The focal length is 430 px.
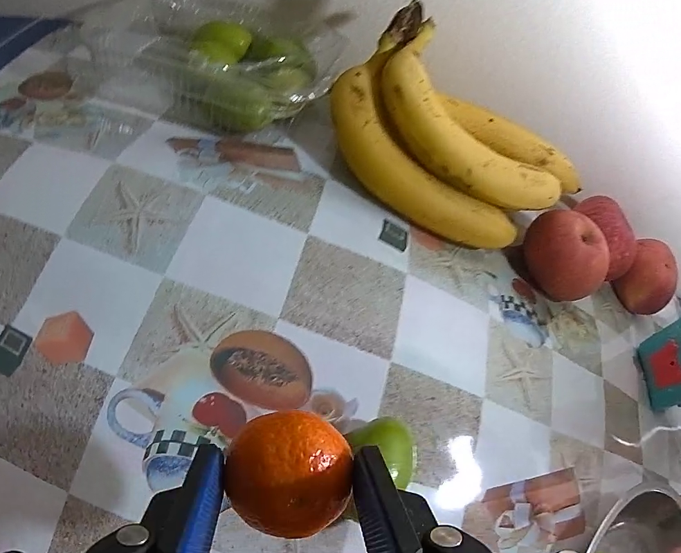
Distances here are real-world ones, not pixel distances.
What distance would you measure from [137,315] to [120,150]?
0.408ft

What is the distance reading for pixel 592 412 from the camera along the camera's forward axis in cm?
28.1

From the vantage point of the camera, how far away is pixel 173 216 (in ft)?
0.775

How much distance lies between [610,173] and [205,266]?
0.406 meters

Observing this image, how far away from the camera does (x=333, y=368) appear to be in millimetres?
223

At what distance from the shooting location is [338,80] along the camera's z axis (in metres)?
0.281

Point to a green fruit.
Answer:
[387,448]

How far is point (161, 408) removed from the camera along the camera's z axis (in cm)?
18.1

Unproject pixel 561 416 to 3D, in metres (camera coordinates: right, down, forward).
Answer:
(0.163, 0.093, 0.266)

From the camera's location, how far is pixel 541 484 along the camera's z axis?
233mm

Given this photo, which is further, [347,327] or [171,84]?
[171,84]

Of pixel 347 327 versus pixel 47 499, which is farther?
pixel 347 327

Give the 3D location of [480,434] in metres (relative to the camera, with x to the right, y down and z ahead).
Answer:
(0.087, 0.091, 0.234)

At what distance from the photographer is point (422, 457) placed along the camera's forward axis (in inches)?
8.43

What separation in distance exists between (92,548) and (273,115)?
0.275 meters

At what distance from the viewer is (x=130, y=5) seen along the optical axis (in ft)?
0.929

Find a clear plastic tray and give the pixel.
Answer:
(221,57)

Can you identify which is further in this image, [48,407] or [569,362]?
[569,362]

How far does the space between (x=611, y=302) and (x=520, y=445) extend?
22.5cm
